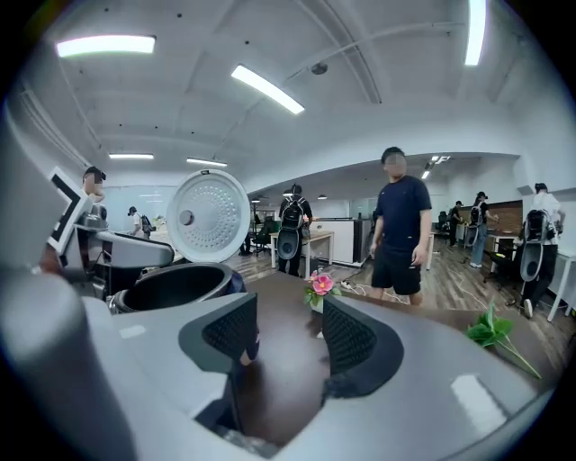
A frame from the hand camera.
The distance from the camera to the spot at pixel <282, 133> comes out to 3.50 meters.
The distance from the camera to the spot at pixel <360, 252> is 2.55 meters.
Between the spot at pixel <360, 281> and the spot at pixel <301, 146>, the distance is 3.33 meters.
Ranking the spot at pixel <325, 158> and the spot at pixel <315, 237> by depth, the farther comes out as the spot at pixel <325, 158>.
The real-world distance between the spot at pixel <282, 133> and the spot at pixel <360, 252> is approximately 3.77 meters.
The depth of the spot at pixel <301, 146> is 3.19 meters.
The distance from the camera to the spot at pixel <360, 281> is 2.00 meters.
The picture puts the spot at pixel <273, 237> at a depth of 2.74 meters.
